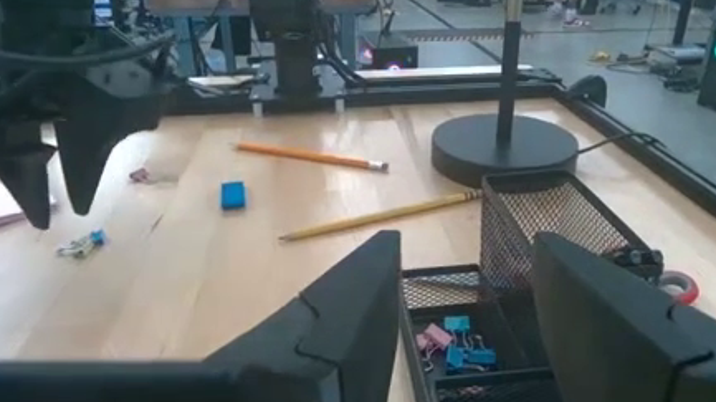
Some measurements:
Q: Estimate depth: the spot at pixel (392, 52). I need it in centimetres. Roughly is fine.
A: 242
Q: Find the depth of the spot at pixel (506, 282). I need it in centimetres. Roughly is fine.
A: 28
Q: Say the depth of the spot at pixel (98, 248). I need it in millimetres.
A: 448
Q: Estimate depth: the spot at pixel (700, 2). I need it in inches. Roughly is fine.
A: 127
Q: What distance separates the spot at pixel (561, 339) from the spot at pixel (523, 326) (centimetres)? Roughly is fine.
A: 18
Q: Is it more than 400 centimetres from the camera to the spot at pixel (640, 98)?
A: No.
